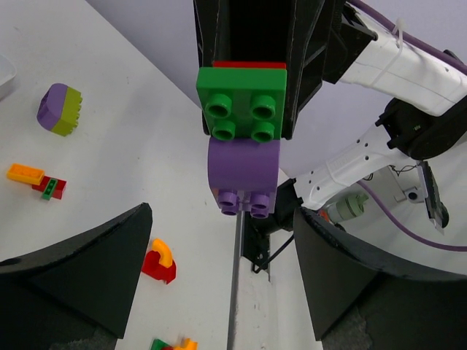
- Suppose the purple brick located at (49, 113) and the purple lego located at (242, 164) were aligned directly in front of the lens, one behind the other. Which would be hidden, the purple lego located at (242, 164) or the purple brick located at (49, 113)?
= the purple brick
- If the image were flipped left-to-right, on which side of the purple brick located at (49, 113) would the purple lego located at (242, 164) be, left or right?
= left
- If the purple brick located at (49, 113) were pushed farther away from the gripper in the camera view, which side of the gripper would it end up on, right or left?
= left
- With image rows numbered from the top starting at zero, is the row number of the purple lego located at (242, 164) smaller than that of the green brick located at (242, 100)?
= no
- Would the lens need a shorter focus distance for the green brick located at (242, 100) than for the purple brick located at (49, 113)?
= yes
